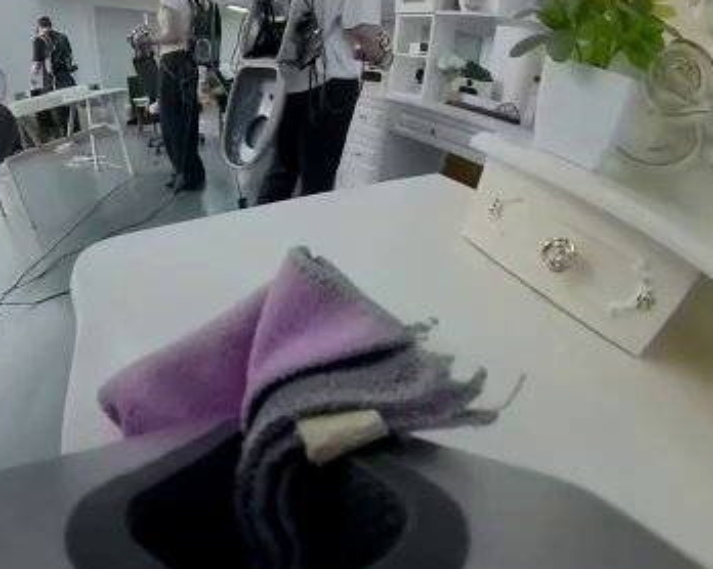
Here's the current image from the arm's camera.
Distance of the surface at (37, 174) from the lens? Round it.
Somewhere near 184 centimetres.
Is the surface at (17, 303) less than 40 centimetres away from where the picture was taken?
no
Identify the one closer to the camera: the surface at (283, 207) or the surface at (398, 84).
Going with the surface at (283, 207).
